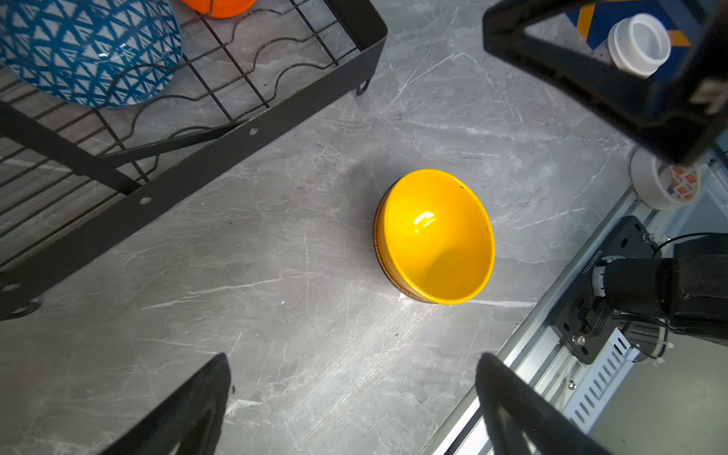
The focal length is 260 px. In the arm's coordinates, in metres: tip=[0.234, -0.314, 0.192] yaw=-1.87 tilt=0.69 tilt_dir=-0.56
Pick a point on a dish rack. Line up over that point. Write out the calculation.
Dish rack: pixel (97, 169)
Spot straight below the gripper: (322, 310)
Error right in the picture ≈ -0.142 m
Error up in the picture ≈ 0.089 m
Picture right, in the arm's axes = (cos(yaw), sin(yaw)) = (cos(-1.87), sin(-1.87)) = (-0.295, -0.956)
Picture up, in the arm's axes = (-sin(yaw), cos(yaw)) = (0.956, -0.295)
Move = error right * picture right + error up * picture up = -0.142 * (-0.295, -0.956) + 0.089 * (0.956, -0.295) = (0.127, 0.109) m
Goal = tip + move = (0.234, -0.314) + (0.127, 0.109) = (0.361, -0.205) m
Length of the move = sqrt(0.127^2 + 0.109^2) = 0.167 m
Lined up already (within 0.02 m)? 0.167 >= 0.02, so no
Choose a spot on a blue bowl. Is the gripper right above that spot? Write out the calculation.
Blue bowl: pixel (84, 49)
Spot straight below the gripper: (322, 310)
Error right in the picture ≈ -0.216 m
Error up in the picture ≈ 0.216 m
Picture right, in the arm's axes = (cos(yaw), sin(yaw)) = (cos(-1.87), sin(-1.87)) = (-0.295, -0.956)
Picture up, in the arm's axes = (-sin(yaw), cos(yaw)) = (0.956, -0.295)
Move = error right * picture right + error up * picture up = -0.216 * (-0.295, -0.956) + 0.216 * (0.956, -0.295) = (0.270, 0.143) m
Goal = tip + move = (0.234, -0.314) + (0.270, 0.143) = (0.504, -0.171) m
Length of the move = sqrt(0.270^2 + 0.143^2) = 0.306 m
Lined up (within 0.02 m)? 0.306 >= 0.02, so no
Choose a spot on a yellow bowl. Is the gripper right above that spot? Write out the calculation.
Yellow bowl: pixel (433, 229)
Spot straight below the gripper: (322, 310)
Error right in the picture ≈ 0.111 m
Error up in the picture ≈ 0.076 m
Picture right, in the arm's axes = (cos(yaw), sin(yaw)) = (cos(-1.87), sin(-1.87)) = (-0.295, -0.956)
Picture up, in the arm's axes = (-sin(yaw), cos(yaw)) = (0.956, -0.295)
Move = error right * picture right + error up * picture up = 0.111 * (-0.295, -0.956) + 0.076 * (0.956, -0.295) = (0.040, -0.129) m
Goal = tip + move = (0.234, -0.314) + (0.040, -0.129) = (0.274, -0.443) m
Length of the move = sqrt(0.040^2 + (-0.129)^2) = 0.135 m
Lined up (within 0.02 m)? 0.135 >= 0.02, so no
